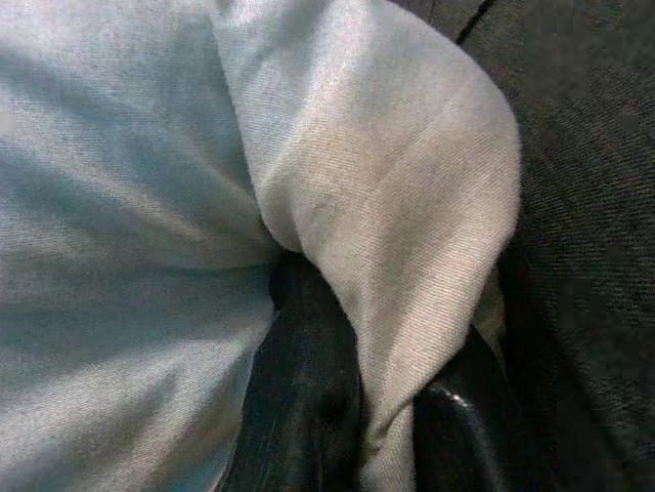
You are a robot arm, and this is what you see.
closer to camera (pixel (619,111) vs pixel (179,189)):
Pixel (179,189).
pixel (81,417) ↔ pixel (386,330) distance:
52 mm.
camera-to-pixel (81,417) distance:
69 mm.
